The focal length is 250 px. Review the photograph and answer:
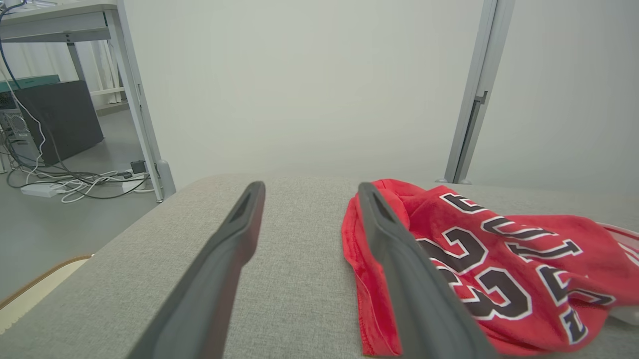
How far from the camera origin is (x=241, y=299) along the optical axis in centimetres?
23.4

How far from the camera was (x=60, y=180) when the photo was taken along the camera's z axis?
1.255 m

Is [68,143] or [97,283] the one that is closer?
[97,283]

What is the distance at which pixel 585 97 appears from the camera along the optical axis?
1.935ft

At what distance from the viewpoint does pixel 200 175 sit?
884mm

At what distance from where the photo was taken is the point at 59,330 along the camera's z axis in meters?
0.211

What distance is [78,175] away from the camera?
1310 mm

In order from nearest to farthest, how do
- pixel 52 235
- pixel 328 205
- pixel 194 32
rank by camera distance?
pixel 328 205 < pixel 194 32 < pixel 52 235

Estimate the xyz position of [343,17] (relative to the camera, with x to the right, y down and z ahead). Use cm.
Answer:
(6.1, -39.5, 60.5)

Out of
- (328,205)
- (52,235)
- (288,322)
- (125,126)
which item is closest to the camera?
(288,322)

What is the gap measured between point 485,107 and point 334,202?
543mm

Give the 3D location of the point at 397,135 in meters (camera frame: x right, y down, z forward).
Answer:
(0.228, -0.112, 0.708)

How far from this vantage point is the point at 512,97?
2.038 feet

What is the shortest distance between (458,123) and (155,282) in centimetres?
74.4

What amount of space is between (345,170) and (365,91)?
0.246m

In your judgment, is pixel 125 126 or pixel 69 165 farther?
pixel 125 126

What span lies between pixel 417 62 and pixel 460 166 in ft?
1.100

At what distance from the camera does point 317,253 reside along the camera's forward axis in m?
0.284

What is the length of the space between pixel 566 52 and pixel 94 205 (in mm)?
1776

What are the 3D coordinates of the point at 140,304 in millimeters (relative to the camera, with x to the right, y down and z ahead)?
(-174, 128, 231)

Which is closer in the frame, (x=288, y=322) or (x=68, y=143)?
(x=288, y=322)

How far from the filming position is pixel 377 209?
0.088 m

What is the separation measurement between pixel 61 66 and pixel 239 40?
2.104 meters
